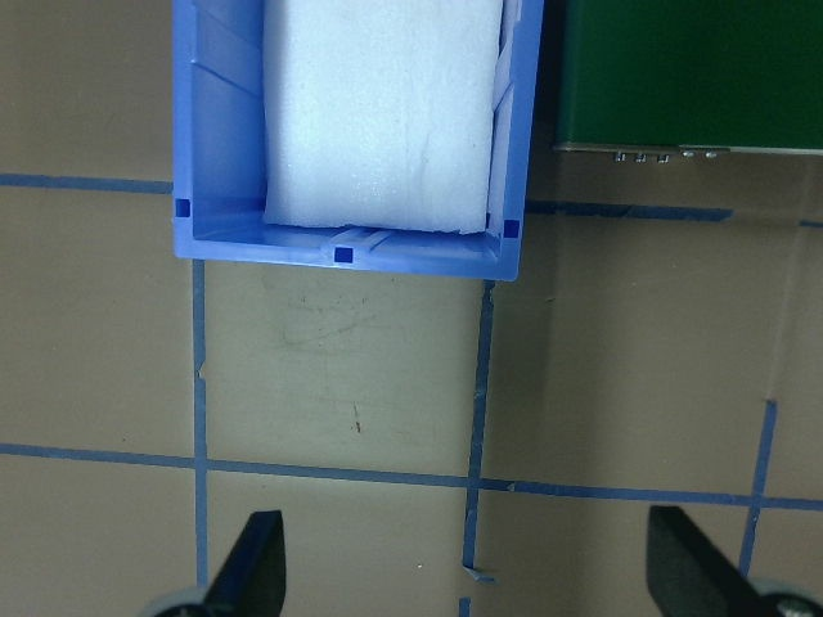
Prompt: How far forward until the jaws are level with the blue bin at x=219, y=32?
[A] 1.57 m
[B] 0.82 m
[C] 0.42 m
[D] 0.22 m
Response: [D]

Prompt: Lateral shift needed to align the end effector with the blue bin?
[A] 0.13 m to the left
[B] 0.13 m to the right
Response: [A]

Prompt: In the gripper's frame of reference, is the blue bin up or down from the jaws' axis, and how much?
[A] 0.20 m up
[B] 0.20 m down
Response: [A]

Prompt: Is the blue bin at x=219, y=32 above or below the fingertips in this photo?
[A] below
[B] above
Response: [B]

